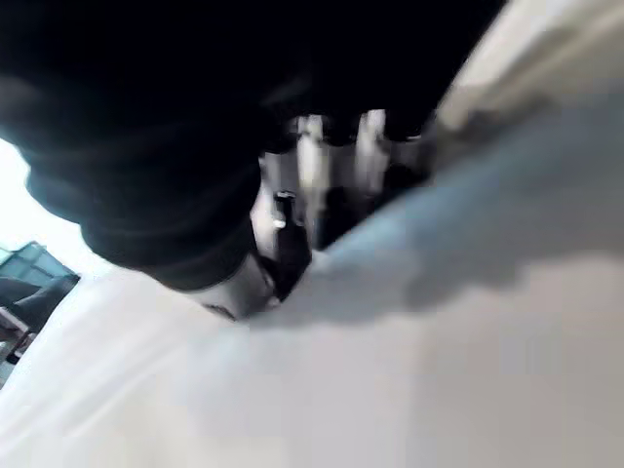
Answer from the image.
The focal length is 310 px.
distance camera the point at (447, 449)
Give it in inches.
2.5
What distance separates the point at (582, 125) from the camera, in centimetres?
8.6
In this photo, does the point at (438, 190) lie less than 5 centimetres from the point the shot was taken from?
No.
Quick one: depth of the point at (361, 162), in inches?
3.8
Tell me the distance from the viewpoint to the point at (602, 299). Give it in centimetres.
6.2
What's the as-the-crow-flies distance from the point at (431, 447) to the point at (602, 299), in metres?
0.046
